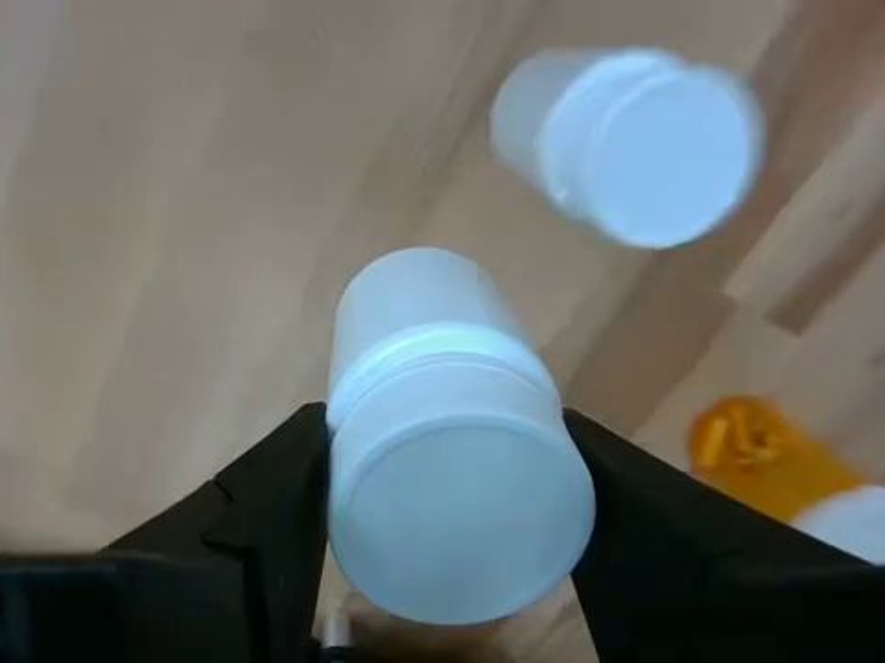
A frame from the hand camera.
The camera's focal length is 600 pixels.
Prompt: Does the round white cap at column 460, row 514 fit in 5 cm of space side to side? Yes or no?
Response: Yes

